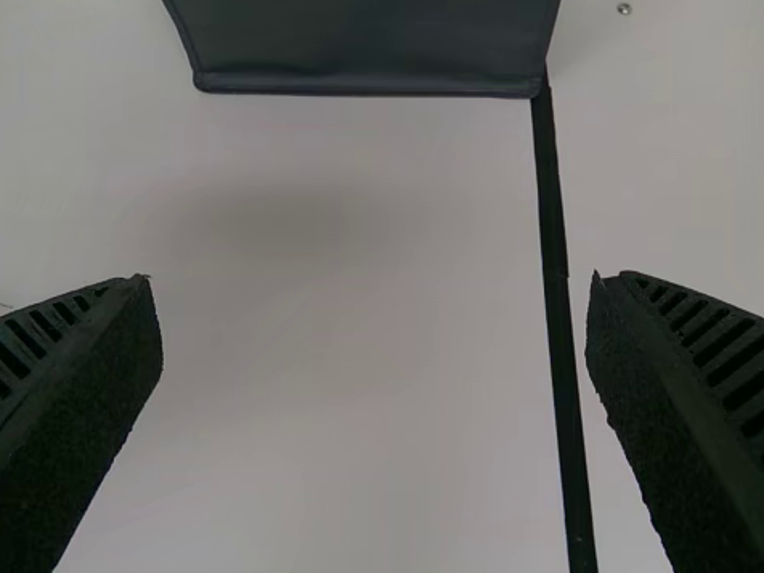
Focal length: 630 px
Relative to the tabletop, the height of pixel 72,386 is 34.4 centimeters.
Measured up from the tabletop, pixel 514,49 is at 4.5 centimeters.
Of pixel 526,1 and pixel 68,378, pixel 526,1 is lower.
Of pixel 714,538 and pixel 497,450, pixel 714,538 is higher.
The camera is 42.8 centimeters above the tabletop.
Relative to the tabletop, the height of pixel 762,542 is 36.1 centimeters.
